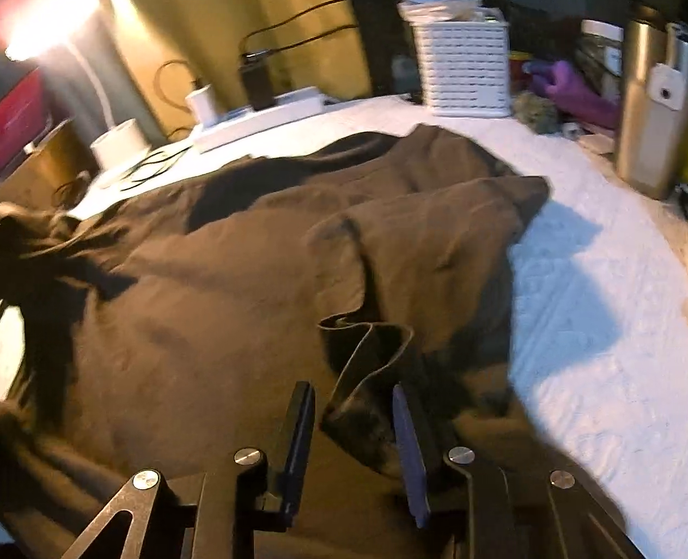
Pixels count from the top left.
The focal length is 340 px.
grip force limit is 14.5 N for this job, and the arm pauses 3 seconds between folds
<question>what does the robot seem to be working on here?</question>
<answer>folding a piece of clothing</answer>
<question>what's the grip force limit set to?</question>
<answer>14.5 N</answer>
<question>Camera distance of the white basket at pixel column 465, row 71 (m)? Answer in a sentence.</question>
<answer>Relative to the camera, the white basket at pixel column 465, row 71 sits at a depth of 0.291 meters.</answer>
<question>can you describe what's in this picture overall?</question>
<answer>a dark brown garment is spread out on a white-covered table, with one part folded over, and two gripper jaws reach in from the bottom. behind it are a lit lamp, a white power strip with things plugged in, and a white basket. a metallic gold bottle and some other clutter sit off to the right.</answer>
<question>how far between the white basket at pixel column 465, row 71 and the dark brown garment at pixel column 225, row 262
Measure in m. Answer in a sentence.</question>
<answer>The segment joining the white basket at pixel column 465, row 71 and the dark brown garment at pixel column 225, row 262 has a length of 0.303 meters.</answer>
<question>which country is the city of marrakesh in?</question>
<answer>marrakesh is in morocco.</answer>
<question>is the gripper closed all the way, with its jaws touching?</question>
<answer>no, there's an open gap between the two jaws.</answer>
